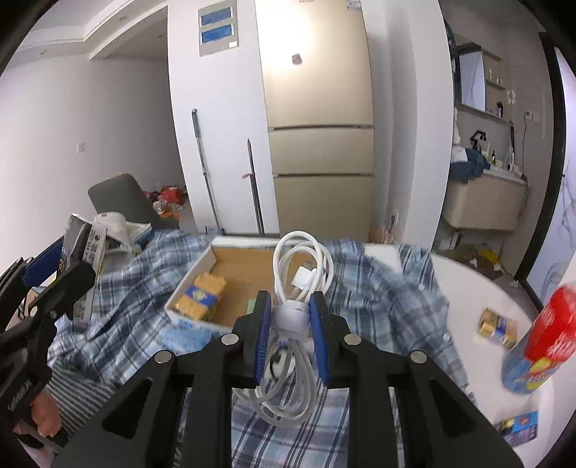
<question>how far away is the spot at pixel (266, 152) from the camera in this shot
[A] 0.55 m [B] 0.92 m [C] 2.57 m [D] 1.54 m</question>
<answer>D</answer>
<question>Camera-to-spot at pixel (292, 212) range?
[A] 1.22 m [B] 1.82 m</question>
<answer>A</answer>
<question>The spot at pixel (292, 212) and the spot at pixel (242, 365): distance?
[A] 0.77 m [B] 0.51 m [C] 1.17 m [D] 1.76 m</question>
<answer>C</answer>
